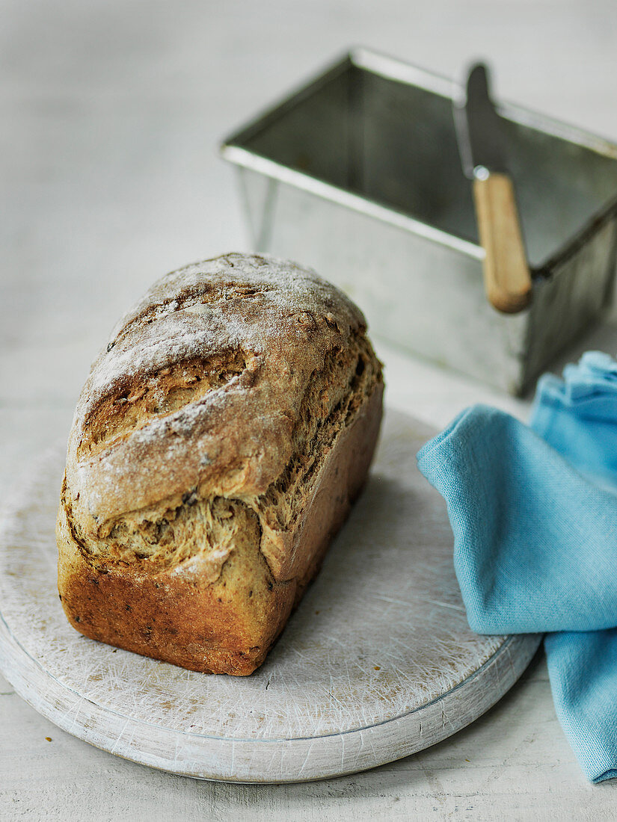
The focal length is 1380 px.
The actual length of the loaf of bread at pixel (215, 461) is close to 0.190 metres.
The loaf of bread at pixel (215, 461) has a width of 0.132 metres.
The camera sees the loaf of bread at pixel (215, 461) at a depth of 0.606 metres.
